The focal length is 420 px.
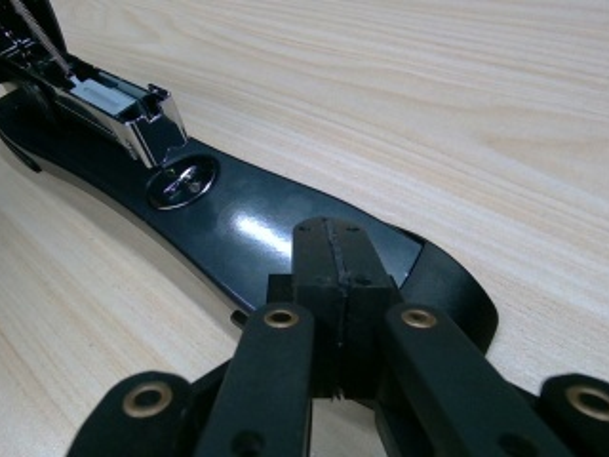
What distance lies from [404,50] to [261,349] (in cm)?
19.0

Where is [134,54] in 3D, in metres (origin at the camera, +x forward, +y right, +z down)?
(0.245, -0.103, -0.105)

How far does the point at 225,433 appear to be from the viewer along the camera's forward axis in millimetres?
48

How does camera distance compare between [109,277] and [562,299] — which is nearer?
[562,299]

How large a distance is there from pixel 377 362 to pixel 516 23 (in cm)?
20.7

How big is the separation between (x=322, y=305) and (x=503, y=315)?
69 mm

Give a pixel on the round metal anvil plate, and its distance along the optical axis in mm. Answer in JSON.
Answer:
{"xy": [181, 179], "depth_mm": 144}

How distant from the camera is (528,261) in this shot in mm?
128

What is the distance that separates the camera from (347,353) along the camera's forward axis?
0.251 feet

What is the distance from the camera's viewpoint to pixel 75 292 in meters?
0.142

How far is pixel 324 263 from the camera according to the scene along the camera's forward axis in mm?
83

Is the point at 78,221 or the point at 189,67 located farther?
the point at 189,67

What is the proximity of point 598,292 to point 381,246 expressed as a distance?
0.064m

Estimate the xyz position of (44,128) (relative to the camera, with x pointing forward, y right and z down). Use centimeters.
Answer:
(17.7, -11.5, -4.4)

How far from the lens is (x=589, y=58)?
185mm

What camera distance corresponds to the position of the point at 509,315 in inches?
4.65

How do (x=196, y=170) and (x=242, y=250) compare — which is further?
(x=196, y=170)

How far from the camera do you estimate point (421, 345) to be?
0.064 metres
